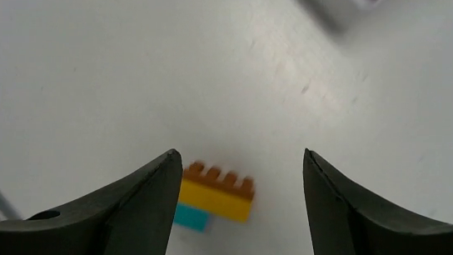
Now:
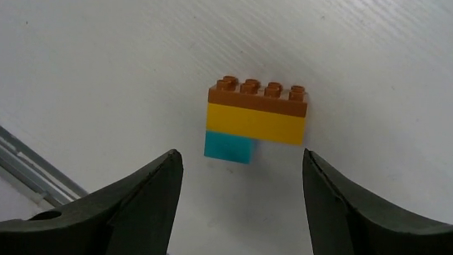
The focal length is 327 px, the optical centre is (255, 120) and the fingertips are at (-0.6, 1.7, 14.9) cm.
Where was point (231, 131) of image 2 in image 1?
[194, 204]
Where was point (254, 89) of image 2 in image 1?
[216, 174]
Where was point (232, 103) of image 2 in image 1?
[198, 182]
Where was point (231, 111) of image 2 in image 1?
[196, 188]
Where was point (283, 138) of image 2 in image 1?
[233, 216]
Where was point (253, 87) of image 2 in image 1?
[216, 172]
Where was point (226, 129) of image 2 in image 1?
[190, 202]
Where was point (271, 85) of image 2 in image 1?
[230, 174]
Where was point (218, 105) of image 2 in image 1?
[188, 182]
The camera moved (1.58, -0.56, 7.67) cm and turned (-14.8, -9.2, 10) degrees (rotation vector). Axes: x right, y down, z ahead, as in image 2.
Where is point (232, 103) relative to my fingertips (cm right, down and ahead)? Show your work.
Match in image 1: (198, 182)
Lens distortion: small
Corrected for the turn = (198, 182) rotated by (14.8, 9.2, -10) degrees = (256, 101)
Shift in x = 256 − 232 = 24 px
Pixels from centre = 256 − 255 = 1 px
Depth = (focal length × move right − pixels from centre × move ahead) ÷ shift = (327 × 1.58 − 1 × 7.67) ÷ 24 = (516.66 − 7.67) ÷ 24 = 508.99 ÷ 24 = 21.2 cm
Right of the camera = (x − centre x) × depth ÷ focal length = (232 − 255) × 21.2 ÷ 327 = -1.5 cm
Down from the camera = (y − centre y) × depth ÷ focal length = (103 − 120) × 21.2 ÷ 327 = -1.1 cm
Offset = (right, down, depth) − fingertips = (-1.5, -1.1, 21.2) − (-0.6, 1.7, 14.9) = (-0.9, -2.8, 6.3) cm
Between the fingers? no
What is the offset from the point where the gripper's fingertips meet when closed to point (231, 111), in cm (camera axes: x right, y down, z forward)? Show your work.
Match in image 1: (196, 188)
Lens distortion: small
Corrected for the turn = (196, 188) rotated by (14.8, 9.2, -10) degrees = (255, 107)
Shift in x = 255 − 231 = 24 px
Pixels from centre = 255 − 255 = 0 px
Depth = (focal length × move right − pixels from centre × move ahead) ÷ shift = (327 × 1.58 − 0 × 7.67) ÷ 24 = (516.66 − 0) ÷ 24 = 516.66 ÷ 24 = 21.5 cm
Right of the camera = (x − centre x) × depth ÷ focal length = (231 − 255) × 21.5 ÷ 327 = -1.6 cm
Down from the camera = (y − centre y) × depth ÷ focal length = (111 − 120) × 21.5 ÷ 327 = -0.6 cm
Offset = (right, down, depth) − fingertips = (-1.6, -0.6, 21.5) − (-0.6, 1.7, 14.9) = (-1.0, -2.3, 6.6) cm
Between the fingers? no
